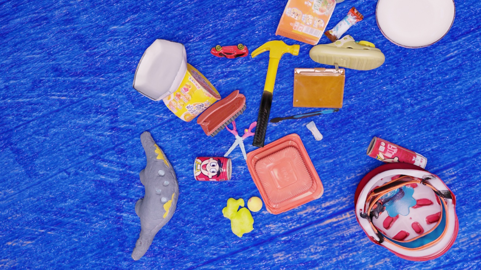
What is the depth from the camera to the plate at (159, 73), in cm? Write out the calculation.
Edges: (176, 42), (148, 97)
Actual size across the line of sight ≈ 16.7 cm
Apparent size = √((176 - 148)² + (97 - 42)²) = 62 px
Focal length ≈ 340 px
Depth = focal length × actual size / apparent size = 340 × 16.7 / 62 = 91.6 cm
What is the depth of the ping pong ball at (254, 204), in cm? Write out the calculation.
Edges: (254, 196), (254, 211)
Actual size across the line of sight ≈ 4.2 cm
Apparent size = 211 - 196 = 15 px
Depth = focal length × actual size / apparent size = 340 × 4.2 / 15 = 95.2 cm
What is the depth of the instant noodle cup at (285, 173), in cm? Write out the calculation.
Edges: (269, 143), (298, 206)
Actual size across the line of sight ≈ 18.2 cm
Apparent size = √((298 - 269)² + (206 - 143)²) = 69 px
Depth = focal length × actual size / apparent size = 340 × 18.2 / 69 = 89.7 cm
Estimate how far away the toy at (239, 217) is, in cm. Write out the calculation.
Edges: (228, 198), (247, 232)
Actual size across the line of sight ≈ 10.6 cm
Apparent size = √((247 - 228)² + (232 - 198)²) = 39 px
Depth = focal length × actual size / apparent size = 340 × 10.6 / 39 = 92.4 cm
